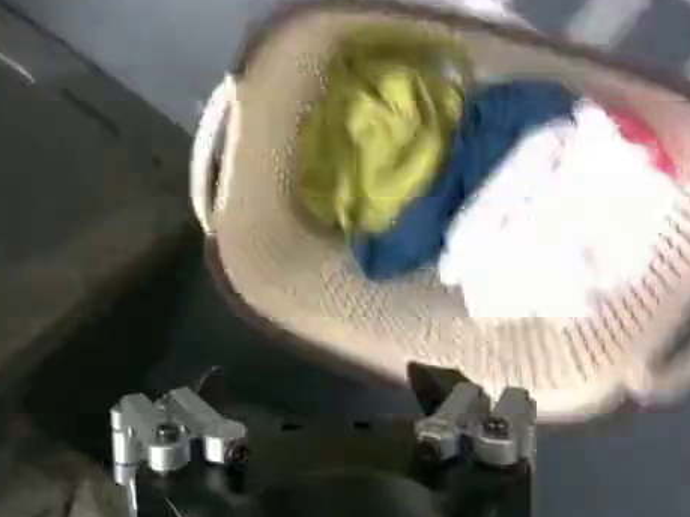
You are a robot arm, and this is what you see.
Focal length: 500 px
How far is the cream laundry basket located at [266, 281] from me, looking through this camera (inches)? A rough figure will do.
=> 19
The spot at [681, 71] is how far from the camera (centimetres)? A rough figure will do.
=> 51
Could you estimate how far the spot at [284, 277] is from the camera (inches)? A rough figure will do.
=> 20
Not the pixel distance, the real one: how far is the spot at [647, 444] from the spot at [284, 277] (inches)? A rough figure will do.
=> 21
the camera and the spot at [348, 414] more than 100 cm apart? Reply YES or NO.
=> NO
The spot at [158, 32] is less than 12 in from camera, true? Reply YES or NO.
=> NO
